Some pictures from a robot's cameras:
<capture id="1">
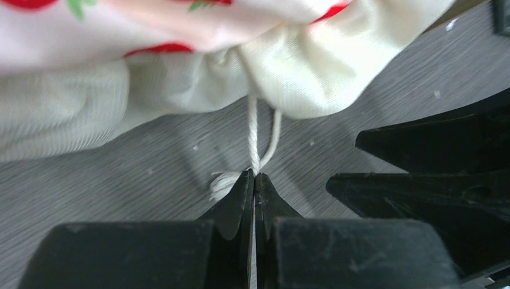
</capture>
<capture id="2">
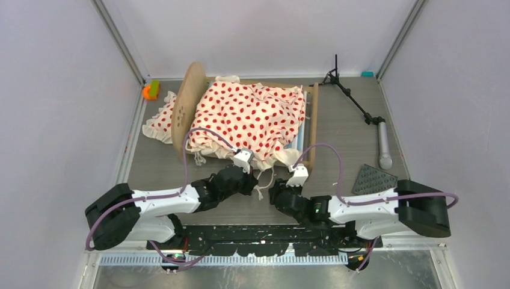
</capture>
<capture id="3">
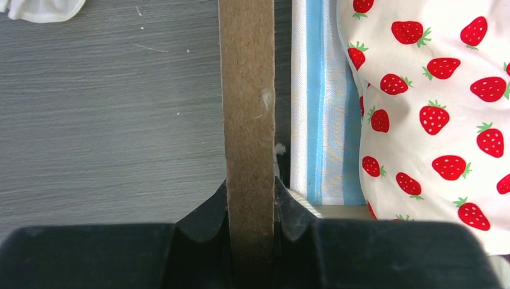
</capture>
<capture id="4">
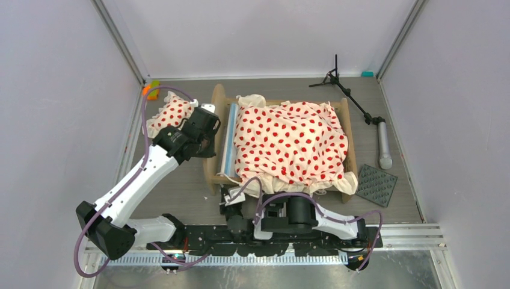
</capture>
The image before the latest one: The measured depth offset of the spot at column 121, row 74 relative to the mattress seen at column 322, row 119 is 8.9 centimetres.
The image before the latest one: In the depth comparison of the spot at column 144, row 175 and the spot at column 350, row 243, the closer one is the spot at column 350, row 243.
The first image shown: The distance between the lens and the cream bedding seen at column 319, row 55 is 8.9 centimetres.
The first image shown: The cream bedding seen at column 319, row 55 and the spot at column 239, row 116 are 12.7 centimetres apart.
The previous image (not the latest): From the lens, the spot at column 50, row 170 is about 34.6 centimetres away.
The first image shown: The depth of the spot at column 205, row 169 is 19.9 centimetres.
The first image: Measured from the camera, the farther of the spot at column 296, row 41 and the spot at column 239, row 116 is the spot at column 239, row 116.
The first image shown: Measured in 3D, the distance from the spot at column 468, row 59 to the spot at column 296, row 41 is 31.7 centimetres.
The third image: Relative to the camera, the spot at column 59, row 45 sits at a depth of 31.1 centimetres.
